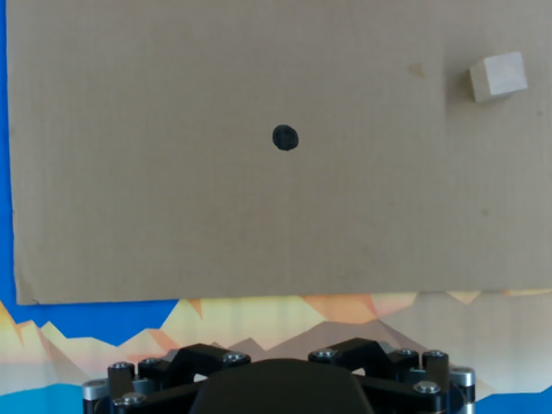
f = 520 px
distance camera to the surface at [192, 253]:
17 inches
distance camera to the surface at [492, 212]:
17 inches
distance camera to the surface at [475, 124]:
17 inches
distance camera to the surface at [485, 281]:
17 inches
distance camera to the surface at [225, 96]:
17 inches
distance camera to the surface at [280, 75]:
17 inches
